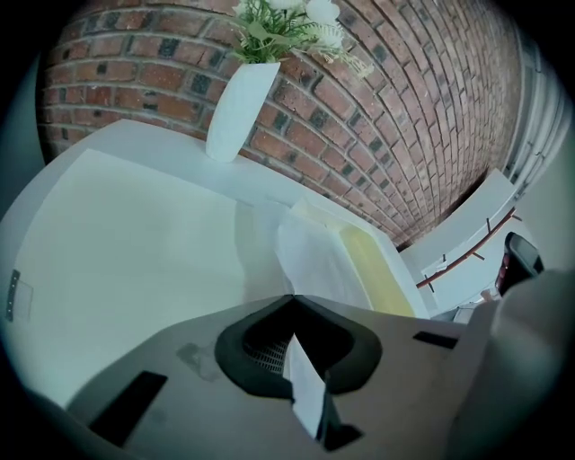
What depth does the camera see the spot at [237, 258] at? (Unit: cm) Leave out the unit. 14
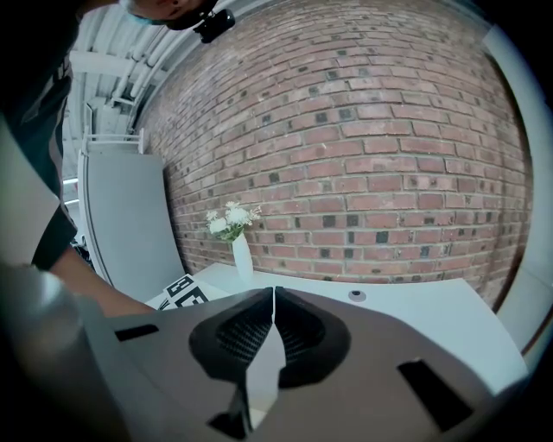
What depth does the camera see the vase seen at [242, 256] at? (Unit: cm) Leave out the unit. 52
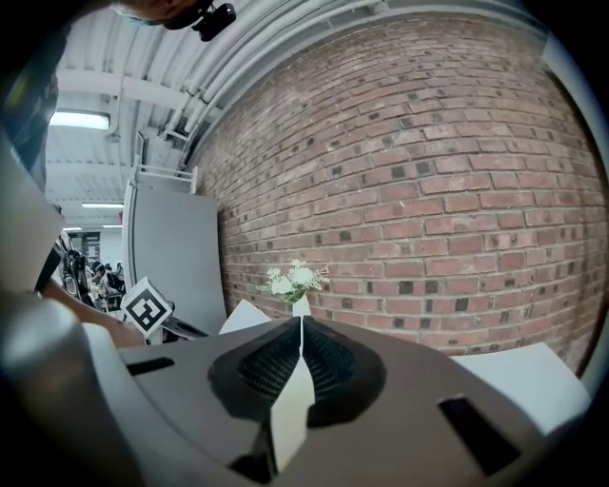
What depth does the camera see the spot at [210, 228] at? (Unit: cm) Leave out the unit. 80
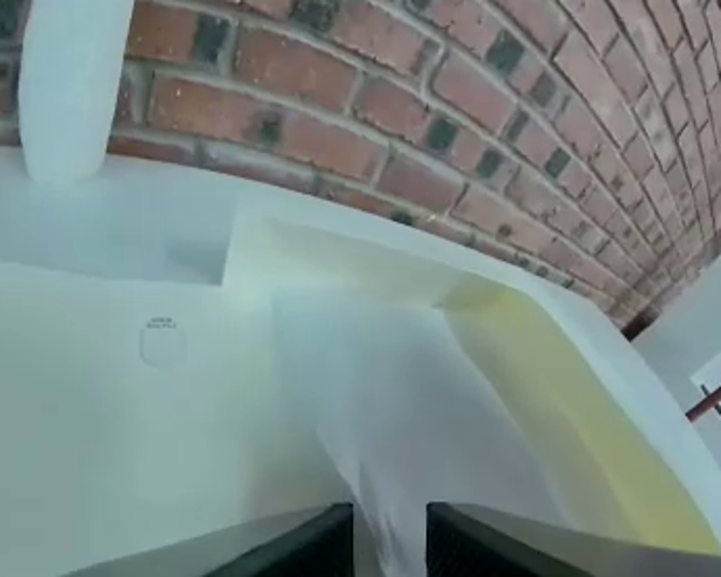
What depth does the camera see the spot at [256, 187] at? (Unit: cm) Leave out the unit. 30
